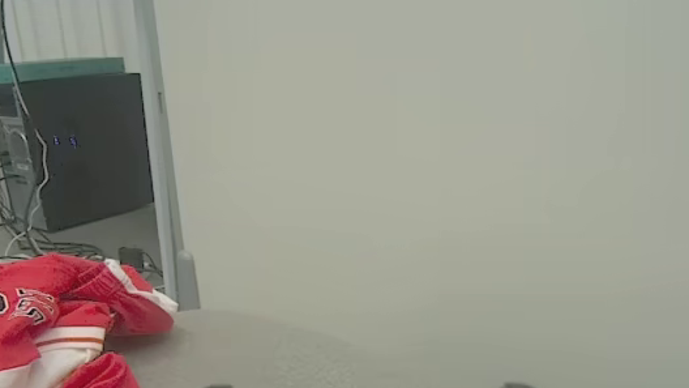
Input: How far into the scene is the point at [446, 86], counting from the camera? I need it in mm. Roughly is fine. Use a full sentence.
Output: The point at [446, 86] is at a depth of 781 mm.
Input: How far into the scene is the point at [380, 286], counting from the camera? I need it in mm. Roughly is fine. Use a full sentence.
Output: The point at [380, 286] is at a depth of 898 mm.
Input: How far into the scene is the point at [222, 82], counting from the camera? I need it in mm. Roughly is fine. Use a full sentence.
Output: The point at [222, 82] is at a depth of 1025 mm.
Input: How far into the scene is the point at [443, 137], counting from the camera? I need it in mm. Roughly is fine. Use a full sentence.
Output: The point at [443, 137] is at a depth of 796 mm.
